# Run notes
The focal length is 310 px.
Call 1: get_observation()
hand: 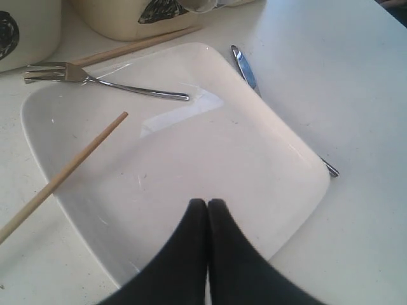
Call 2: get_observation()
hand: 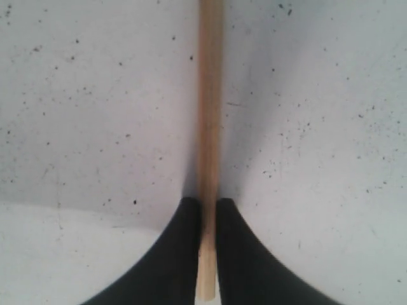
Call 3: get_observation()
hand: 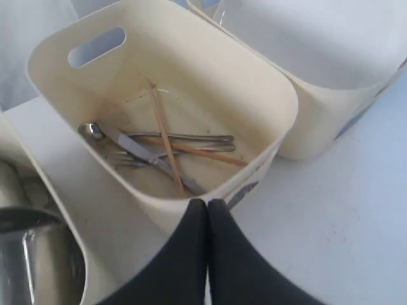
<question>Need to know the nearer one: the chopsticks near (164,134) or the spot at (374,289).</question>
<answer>The spot at (374,289)</answer>
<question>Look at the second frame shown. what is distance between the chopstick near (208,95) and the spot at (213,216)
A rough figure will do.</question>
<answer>4 cm</answer>
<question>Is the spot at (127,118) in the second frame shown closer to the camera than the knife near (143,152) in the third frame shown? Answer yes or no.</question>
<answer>Yes</answer>
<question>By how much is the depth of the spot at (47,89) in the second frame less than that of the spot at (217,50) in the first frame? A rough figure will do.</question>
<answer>32 cm</answer>
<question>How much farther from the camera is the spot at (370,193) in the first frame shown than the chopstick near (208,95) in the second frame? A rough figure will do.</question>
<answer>24 cm</answer>
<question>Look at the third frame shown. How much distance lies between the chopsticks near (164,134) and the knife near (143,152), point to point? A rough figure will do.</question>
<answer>4 cm</answer>
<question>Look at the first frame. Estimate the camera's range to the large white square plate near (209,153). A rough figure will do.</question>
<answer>31 cm</answer>
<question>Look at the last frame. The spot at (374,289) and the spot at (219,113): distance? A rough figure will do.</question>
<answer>27 cm</answer>
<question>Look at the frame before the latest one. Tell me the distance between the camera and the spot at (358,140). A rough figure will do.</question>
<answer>12 cm</answer>
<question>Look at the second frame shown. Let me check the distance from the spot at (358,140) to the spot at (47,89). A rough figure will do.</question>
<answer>11 cm</answer>
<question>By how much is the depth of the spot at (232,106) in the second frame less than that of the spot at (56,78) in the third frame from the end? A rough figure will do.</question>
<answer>19 cm</answer>
